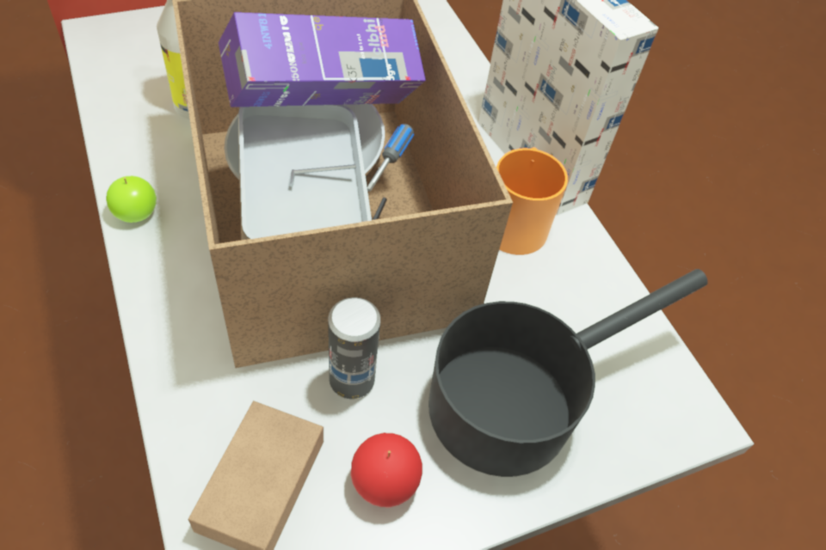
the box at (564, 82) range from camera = 91.8cm
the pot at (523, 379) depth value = 87.1cm
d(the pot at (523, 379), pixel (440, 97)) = 35.6cm
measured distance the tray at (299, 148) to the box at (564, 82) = 33.9cm
